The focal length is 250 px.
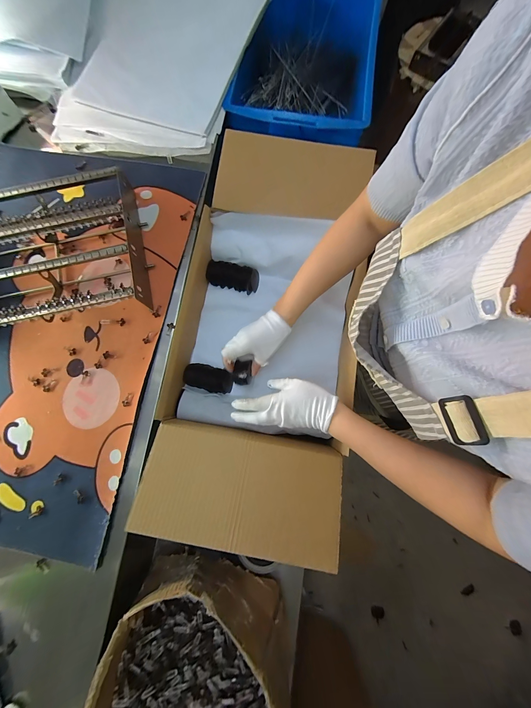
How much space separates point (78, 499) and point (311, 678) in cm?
133.7

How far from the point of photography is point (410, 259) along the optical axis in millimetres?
236

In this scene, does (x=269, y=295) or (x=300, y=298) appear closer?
(x=300, y=298)

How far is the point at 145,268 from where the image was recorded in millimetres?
442

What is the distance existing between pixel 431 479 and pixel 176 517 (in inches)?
13.23

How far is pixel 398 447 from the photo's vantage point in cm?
32.9

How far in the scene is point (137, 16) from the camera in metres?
0.59

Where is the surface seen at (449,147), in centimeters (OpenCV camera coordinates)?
(13.7, -15.3, 18.5)

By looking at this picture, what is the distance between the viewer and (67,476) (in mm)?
394

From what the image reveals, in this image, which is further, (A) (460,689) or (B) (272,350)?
(A) (460,689)

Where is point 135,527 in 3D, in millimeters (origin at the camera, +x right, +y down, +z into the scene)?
(-181, 241, 346)

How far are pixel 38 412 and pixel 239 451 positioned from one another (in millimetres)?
334

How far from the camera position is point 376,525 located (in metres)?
1.38

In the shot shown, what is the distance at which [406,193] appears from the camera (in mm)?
273

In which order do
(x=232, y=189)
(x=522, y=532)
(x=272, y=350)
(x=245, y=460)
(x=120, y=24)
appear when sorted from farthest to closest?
1. (x=120, y=24)
2. (x=232, y=189)
3. (x=272, y=350)
4. (x=245, y=460)
5. (x=522, y=532)

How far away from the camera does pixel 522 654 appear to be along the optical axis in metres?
1.06

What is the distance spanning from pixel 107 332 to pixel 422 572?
1.73 metres

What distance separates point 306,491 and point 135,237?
1.709 ft

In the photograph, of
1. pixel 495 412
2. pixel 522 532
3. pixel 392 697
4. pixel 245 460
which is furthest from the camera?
pixel 392 697

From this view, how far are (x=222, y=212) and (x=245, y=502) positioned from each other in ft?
1.69

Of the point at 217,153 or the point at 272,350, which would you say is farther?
the point at 217,153

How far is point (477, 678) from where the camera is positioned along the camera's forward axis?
109.1 centimetres

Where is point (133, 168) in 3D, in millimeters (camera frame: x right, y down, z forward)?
(-260, -364, 490)
